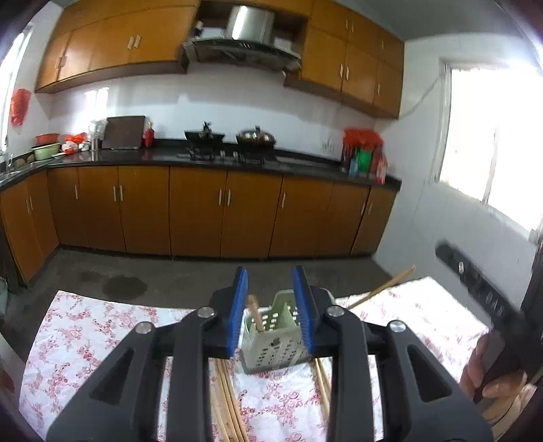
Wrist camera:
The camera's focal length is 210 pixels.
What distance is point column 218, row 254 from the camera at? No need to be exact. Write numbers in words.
One hundred forty-eight centimetres.
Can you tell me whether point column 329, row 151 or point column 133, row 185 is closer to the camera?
Point column 133, row 185.
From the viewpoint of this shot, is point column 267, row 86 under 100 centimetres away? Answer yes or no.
No.
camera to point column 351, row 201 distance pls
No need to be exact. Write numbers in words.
One hundred fifty-seven centimetres.
